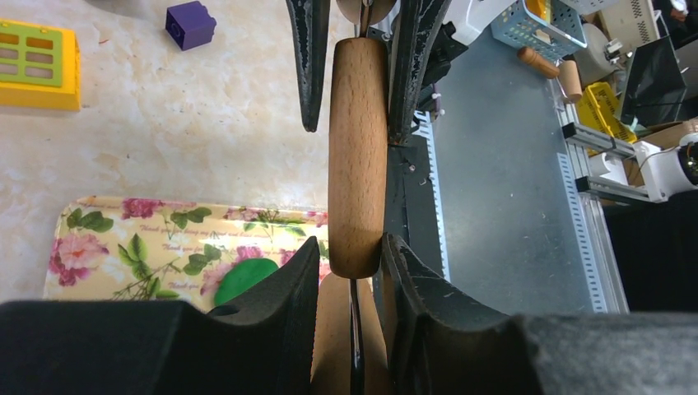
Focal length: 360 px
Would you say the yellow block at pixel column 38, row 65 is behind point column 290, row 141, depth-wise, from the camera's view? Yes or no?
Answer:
no
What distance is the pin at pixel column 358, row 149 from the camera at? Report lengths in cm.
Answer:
It's 13.2cm away.
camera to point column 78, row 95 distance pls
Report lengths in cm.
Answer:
Its depth is about 32.4cm.
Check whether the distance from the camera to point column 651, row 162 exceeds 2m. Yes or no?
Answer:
no
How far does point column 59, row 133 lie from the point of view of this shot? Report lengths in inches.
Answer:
The camera is 12.4in from point column 59, row 133.
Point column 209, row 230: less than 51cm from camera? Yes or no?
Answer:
yes
